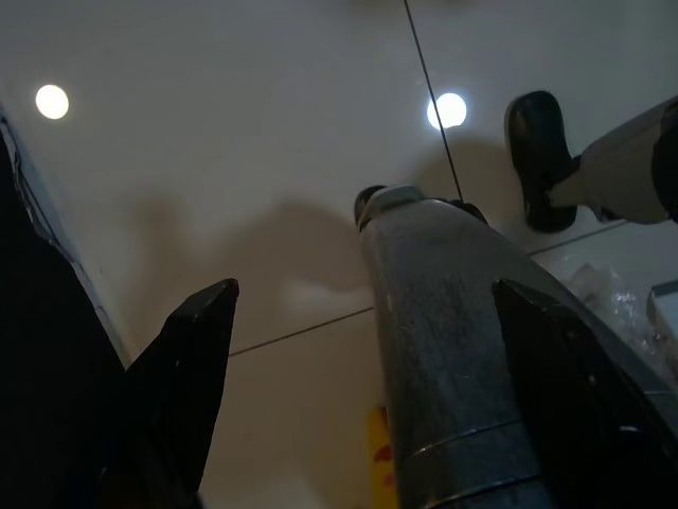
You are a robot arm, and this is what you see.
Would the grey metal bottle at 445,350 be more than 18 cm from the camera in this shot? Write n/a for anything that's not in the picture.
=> nope
